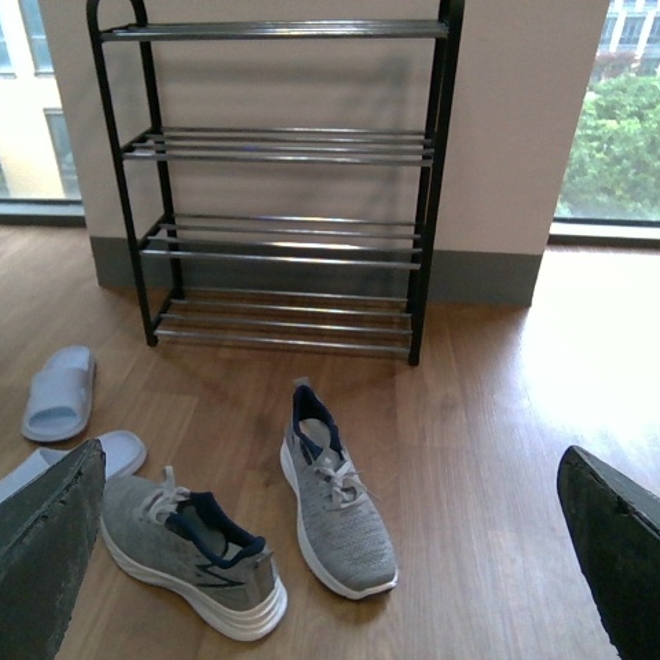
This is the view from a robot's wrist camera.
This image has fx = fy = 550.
[request] Estimate the actual length of the grey sneaker @ (347, 549).
Options: 118.2 centimeters | 68.0 centimeters | 22.5 centimeters | 39.1 centimeters
[reply] 22.5 centimeters
[request] I'm about to grab the grey sneaker @ (347, 549). How wide is it?
Options: 18.1 centimeters | 8.6 centimeters | 26.1 centimeters | 12.5 centimeters
[reply] 8.6 centimeters
[request] open gripper how much for the slipper @ (59, 402)?
Options: 44.8 centimeters | 27.2 centimeters | 10.0 centimeters | 16.5 centimeters
[reply] 10.0 centimeters
[request] How far is the grey sneaker @ (347, 549) to the rack @ (377, 319)?
Options: 58.5 centimeters | 31.7 centimeters
[reply] 58.5 centimeters
[request] which one is more distant the grey sneaker @ (347, 549) or the slipper @ (59, 402)
Options: the grey sneaker | the slipper
[reply] the slipper
